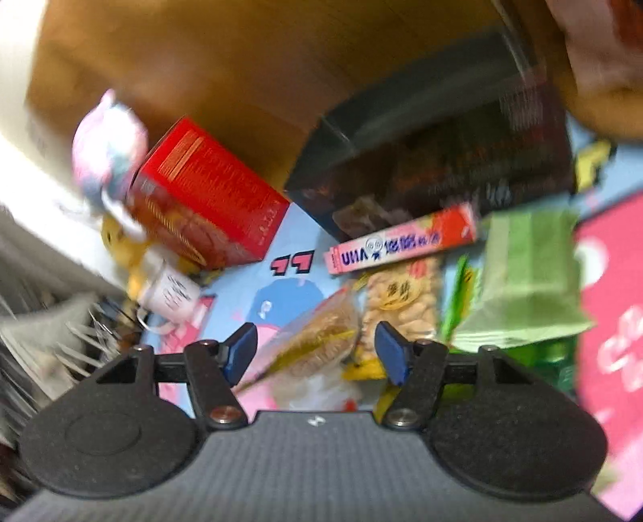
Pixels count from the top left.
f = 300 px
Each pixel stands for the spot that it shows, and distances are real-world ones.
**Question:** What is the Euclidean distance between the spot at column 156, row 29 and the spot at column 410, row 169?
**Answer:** 13.9 inches

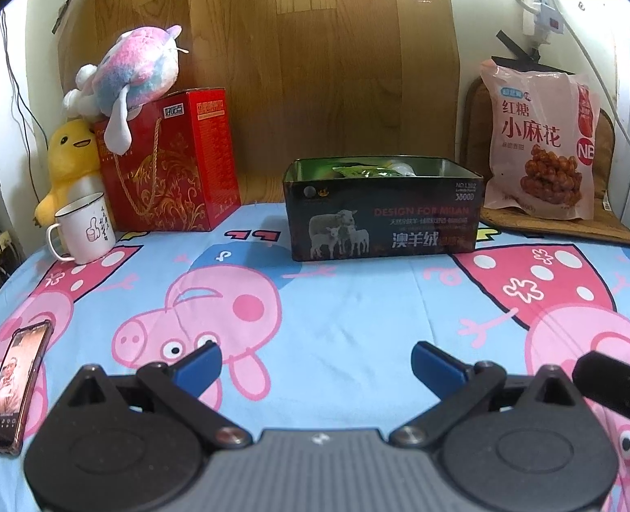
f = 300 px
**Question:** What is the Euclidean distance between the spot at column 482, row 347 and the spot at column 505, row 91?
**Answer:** 14.6 inches

